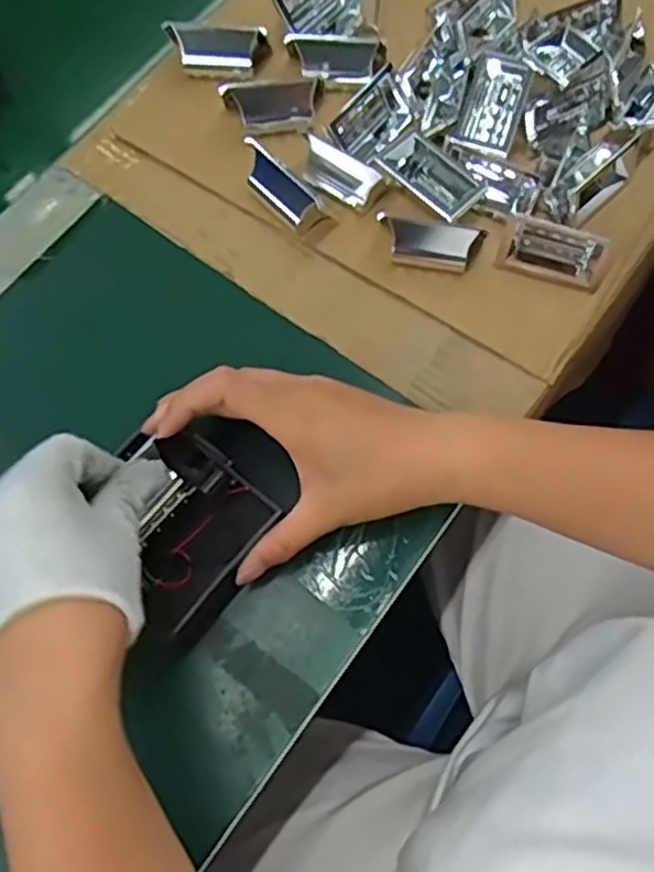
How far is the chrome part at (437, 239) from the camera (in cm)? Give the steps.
Edge pixels: (377, 218), (485, 236)
Actual size ≈ 6.5 cm
Size in pixels = √((485 - 377)² + (236 - 218)²) = 109 px
Focal length ≈ 730 px
Distance from the camera = focal length × actual size / size in pixels = 730 × 6.5 / 109 = 43.5 cm
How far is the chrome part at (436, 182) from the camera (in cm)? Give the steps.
Edge pixels: (390, 145), (470, 208)
Actual size ≈ 6.4 cm
Size in pixels = √((470 - 390)² + (208 - 145)²) = 102 px
Distance from the camera = focal length × actual size / size in pixels = 730 × 6.4 / 102 = 45.8 cm
